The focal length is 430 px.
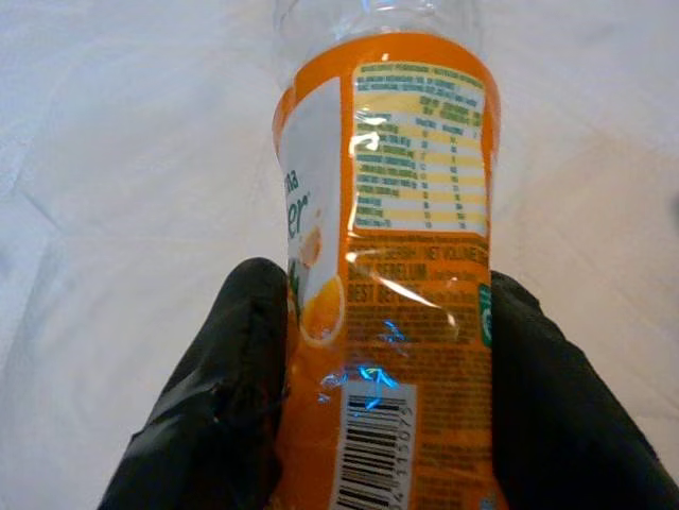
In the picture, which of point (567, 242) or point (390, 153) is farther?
point (567, 242)

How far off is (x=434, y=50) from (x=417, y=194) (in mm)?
25

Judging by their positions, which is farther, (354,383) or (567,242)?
(567,242)

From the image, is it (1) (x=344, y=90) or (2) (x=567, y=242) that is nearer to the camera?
(1) (x=344, y=90)

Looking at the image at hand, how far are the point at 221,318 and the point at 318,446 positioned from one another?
2.5 centimetres

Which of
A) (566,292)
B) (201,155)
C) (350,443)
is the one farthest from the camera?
(201,155)

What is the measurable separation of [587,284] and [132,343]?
0.536 ft

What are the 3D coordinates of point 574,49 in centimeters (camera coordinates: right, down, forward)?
(11.1, -9.5, 20.3)

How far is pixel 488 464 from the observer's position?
0.202 ft

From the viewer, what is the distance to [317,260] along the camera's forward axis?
0.223 ft

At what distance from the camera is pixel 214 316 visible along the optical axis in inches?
2.83

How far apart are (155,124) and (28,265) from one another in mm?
81

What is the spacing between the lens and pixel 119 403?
146mm

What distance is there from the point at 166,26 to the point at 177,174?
4.00 inches

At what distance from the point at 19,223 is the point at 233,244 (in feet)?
0.320

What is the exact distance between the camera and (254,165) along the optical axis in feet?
0.608

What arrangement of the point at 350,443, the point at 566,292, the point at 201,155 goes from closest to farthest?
the point at 350,443, the point at 566,292, the point at 201,155

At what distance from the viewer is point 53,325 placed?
0.162 m

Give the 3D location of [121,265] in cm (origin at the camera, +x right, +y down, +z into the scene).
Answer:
(-8.6, 0.6, 16.9)

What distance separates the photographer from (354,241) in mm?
65

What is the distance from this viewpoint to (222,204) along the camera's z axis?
17.8 cm

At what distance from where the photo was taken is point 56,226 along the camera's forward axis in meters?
0.181

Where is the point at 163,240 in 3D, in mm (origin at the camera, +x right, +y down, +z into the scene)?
(-70, -4, 172)
